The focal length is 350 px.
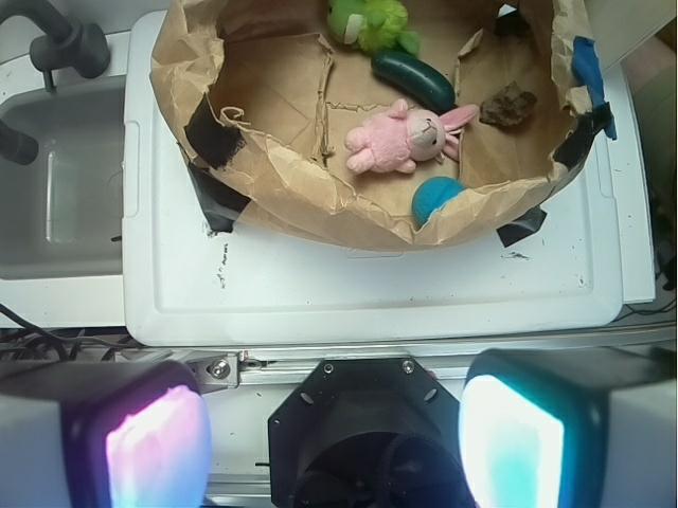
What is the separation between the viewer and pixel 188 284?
277 millimetres

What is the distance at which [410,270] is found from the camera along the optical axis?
10.77 inches

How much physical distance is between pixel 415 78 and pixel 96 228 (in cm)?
30.4

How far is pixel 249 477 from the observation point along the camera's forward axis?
26.6 cm

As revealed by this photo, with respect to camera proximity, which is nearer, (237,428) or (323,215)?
(323,215)

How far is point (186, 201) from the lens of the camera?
0.922 feet

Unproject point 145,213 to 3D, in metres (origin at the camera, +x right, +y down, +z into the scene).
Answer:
(-0.144, -0.038, 0.281)

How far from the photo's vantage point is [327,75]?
0.930ft

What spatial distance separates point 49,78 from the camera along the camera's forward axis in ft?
0.982

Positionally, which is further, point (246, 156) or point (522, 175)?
point (522, 175)

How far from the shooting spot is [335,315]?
0.272 meters

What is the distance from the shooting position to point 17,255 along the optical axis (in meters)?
0.314

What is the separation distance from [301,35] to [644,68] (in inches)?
12.37

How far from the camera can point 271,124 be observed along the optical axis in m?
0.282

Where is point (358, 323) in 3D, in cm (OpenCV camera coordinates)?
(2.8, 5.0, 27.1)

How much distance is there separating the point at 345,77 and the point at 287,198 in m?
0.174

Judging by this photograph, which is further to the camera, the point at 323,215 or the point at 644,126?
the point at 644,126

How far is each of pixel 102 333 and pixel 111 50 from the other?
0.261 m

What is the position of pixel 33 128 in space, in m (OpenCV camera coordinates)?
(-0.290, -0.131, 0.323)

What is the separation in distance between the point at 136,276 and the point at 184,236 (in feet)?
0.169

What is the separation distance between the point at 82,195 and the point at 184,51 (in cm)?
20.9
